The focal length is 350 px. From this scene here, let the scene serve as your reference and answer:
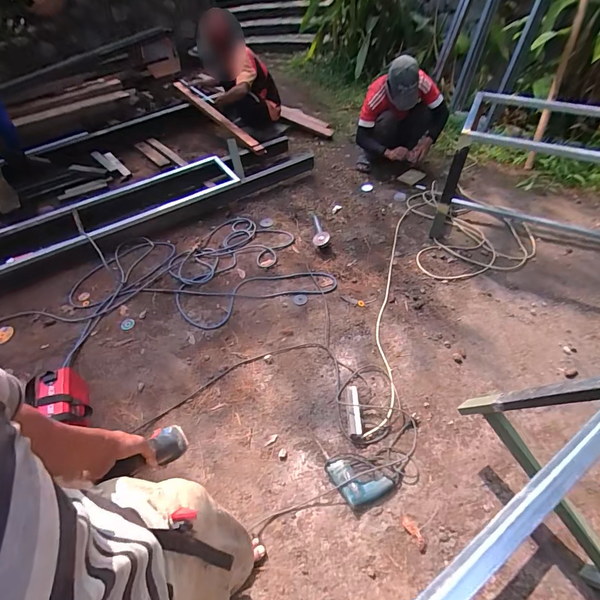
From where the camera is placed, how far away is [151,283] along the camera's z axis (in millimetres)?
1922

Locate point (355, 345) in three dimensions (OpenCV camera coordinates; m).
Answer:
(0.250, 0.206, 1.601)

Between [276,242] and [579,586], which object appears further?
[276,242]

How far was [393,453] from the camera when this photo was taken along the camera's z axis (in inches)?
50.95

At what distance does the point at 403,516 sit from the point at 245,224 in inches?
69.57

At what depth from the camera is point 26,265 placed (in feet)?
7.11

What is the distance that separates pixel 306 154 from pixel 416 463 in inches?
82.20

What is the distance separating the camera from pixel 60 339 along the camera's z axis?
1728 millimetres

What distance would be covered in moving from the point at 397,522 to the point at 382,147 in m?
2.16

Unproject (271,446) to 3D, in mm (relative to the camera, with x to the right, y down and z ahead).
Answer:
(-110, 557, 1347)

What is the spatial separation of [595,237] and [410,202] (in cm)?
100.7

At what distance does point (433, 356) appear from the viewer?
1543mm

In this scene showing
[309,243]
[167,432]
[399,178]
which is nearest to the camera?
[167,432]

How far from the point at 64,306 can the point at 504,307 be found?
2.22 meters

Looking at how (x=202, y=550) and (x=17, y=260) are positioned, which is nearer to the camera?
(x=202, y=550)

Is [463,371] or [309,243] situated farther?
[309,243]

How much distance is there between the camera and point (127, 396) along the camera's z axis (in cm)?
150.2

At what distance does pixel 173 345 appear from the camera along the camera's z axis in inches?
64.82

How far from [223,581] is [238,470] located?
0.62 metres

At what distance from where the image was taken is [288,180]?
2.45 meters

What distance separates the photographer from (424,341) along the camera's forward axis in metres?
1.60

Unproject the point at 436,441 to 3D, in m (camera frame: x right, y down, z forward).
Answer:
(0.510, 0.530, 1.325)

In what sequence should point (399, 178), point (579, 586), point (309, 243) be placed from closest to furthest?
point (579, 586) → point (309, 243) → point (399, 178)
